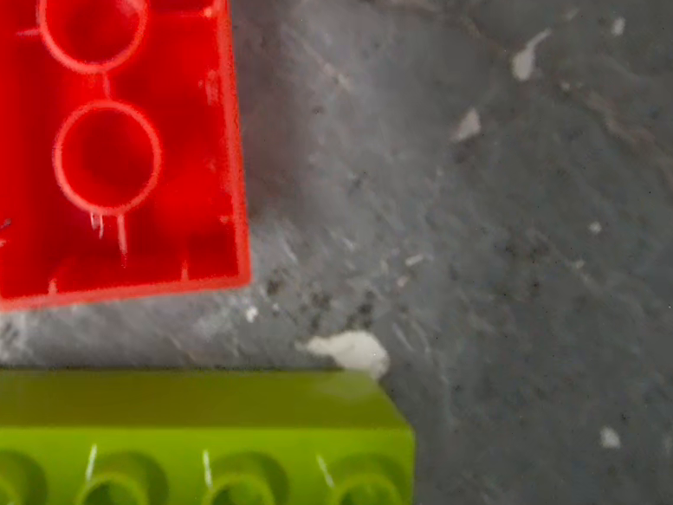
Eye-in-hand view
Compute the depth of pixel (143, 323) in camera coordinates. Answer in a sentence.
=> Pixel (143, 323) has a depth from the camera of 9.1 cm.
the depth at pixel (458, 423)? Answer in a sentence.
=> From where the picture was taken, pixel (458, 423) is about 10.9 cm away.
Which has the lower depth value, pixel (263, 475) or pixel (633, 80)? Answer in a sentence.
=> Looking at pixel (263, 475) and pixel (633, 80), what sits nearer the lens is pixel (263, 475).
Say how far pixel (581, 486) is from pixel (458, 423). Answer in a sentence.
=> Measured in 3D, the distance from pixel (581, 486) to pixel (458, 423) is 2.4 cm.
